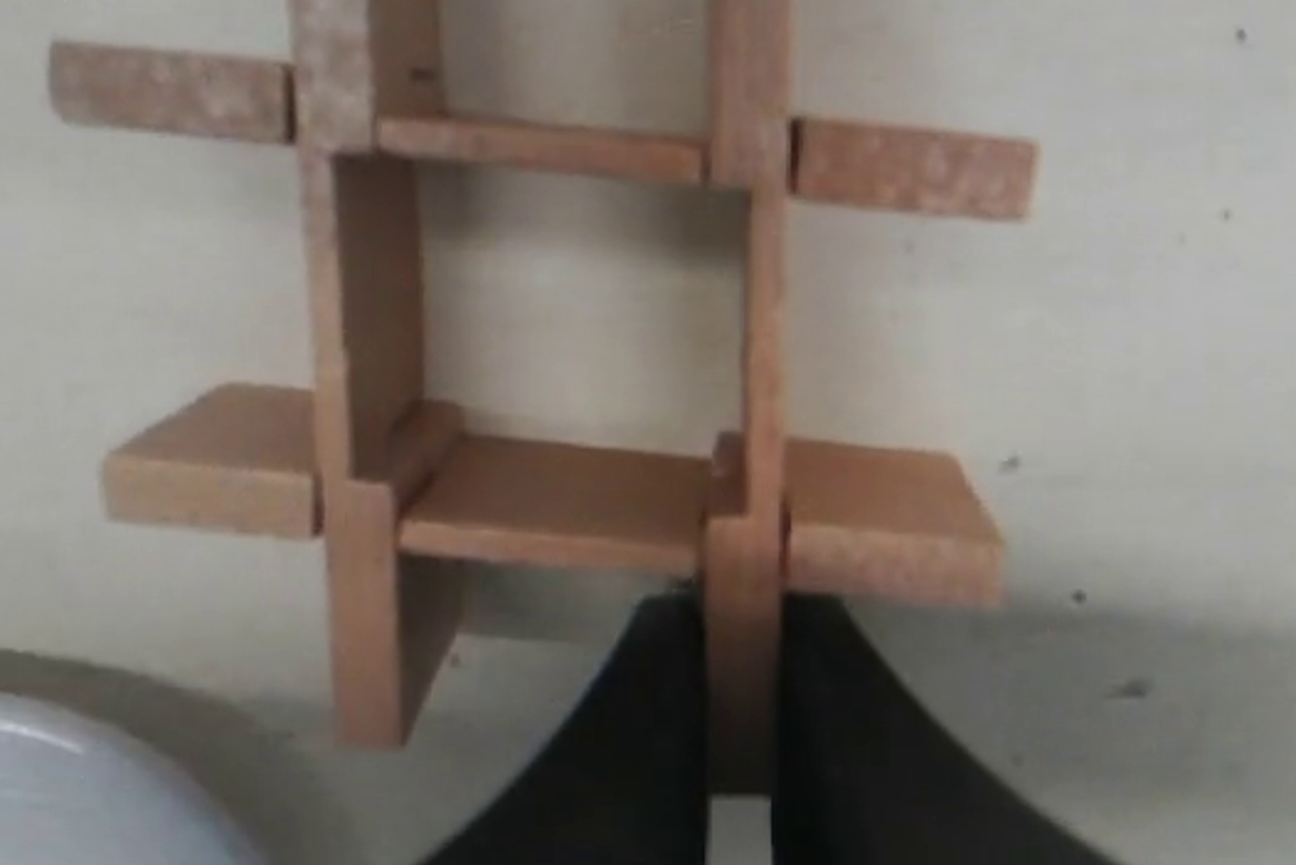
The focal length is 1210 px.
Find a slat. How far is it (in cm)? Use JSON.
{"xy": [104, 87], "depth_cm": 9.4}
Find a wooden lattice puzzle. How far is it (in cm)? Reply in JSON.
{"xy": [351, 462], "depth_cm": 10.0}
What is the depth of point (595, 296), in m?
0.121
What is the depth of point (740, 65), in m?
0.091
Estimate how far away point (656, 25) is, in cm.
11.4
